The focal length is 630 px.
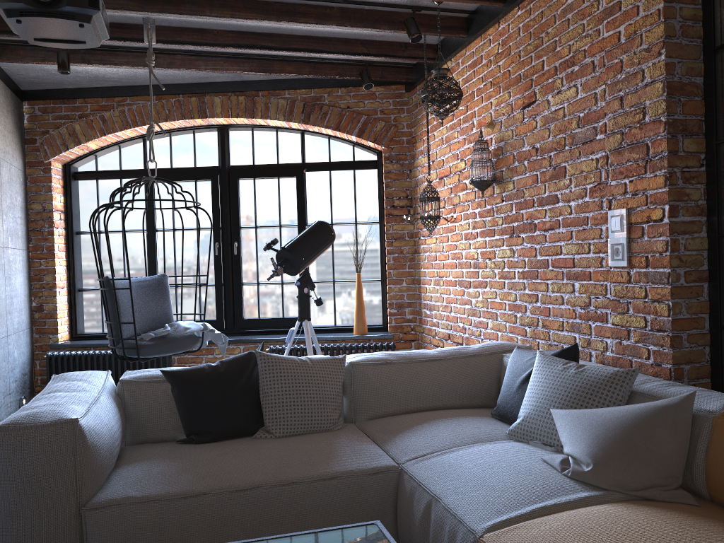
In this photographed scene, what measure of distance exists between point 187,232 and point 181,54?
3898 centimetres

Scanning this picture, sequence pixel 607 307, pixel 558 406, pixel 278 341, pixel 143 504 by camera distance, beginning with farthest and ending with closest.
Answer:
pixel 278 341, pixel 607 307, pixel 558 406, pixel 143 504

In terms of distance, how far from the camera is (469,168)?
393 centimetres

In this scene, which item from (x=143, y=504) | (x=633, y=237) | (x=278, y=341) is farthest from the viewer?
(x=278, y=341)

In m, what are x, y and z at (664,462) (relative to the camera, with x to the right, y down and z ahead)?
(0.92, 0.57, 1.91)

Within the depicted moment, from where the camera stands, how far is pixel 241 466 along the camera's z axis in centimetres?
232

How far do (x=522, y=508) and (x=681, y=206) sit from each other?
1466 millimetres

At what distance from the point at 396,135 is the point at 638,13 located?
112 inches

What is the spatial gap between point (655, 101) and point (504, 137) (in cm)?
127

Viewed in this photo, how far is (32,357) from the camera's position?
5463 millimetres

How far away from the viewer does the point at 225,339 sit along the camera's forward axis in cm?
424

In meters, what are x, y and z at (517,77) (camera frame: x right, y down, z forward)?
(0.90, -1.14, 3.62)

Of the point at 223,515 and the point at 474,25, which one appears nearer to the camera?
the point at 223,515

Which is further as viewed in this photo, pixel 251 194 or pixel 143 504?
pixel 251 194

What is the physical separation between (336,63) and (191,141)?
39.5m

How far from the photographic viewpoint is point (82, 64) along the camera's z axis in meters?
4.45

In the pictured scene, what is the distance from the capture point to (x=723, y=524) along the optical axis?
1.66 m

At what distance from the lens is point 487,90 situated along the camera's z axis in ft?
13.1

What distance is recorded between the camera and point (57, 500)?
2023mm

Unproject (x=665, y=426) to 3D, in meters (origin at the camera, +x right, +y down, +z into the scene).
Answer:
(0.95, 0.47, 1.96)

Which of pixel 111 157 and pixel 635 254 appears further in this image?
pixel 111 157

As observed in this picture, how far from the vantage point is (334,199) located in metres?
43.3

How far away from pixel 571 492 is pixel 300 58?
3.87m
